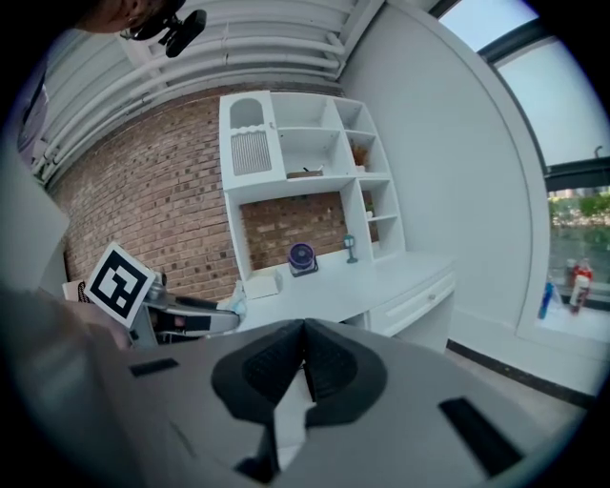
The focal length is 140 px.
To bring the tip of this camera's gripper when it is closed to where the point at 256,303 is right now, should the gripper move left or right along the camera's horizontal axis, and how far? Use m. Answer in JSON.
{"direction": "left", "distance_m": 0.187}

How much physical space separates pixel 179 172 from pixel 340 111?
1.258 metres

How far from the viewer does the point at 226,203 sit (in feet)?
1.945

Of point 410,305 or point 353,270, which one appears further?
point 353,270

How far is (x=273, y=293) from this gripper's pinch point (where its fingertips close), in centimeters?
52.8

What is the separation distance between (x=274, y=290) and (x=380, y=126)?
1.298m

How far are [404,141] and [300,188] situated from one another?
0.769m

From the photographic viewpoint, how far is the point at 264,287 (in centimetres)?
58.6

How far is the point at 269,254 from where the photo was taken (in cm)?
93.5

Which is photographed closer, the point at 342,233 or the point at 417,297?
the point at 417,297

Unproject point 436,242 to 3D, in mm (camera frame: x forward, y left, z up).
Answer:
(709, -799, 11)

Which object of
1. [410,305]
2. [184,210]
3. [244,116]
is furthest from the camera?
[184,210]

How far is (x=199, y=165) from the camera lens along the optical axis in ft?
2.623

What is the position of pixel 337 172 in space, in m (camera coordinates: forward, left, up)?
(0.875, -0.208, 0.475)

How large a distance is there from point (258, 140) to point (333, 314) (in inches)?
31.92

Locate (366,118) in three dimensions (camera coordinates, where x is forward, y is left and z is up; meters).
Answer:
(0.805, -0.439, 0.917)

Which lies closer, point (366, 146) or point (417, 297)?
point (417, 297)

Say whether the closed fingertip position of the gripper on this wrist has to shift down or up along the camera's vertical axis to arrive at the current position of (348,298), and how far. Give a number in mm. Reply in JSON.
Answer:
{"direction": "down", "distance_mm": 124}

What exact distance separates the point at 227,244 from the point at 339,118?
3.572 feet

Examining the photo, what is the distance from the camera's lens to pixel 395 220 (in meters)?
0.850

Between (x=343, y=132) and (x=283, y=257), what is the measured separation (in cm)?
88.7

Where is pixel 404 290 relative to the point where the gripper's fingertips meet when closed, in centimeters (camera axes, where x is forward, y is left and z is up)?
(30.0, -32.9, -9.8)

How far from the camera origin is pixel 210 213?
0.833m

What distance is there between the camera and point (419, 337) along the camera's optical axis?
0.717 m

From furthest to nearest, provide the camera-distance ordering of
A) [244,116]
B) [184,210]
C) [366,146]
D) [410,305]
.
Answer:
[366,146] → [184,210] → [244,116] → [410,305]

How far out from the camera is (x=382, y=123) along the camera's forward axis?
79.7cm

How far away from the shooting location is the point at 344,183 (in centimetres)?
83.0
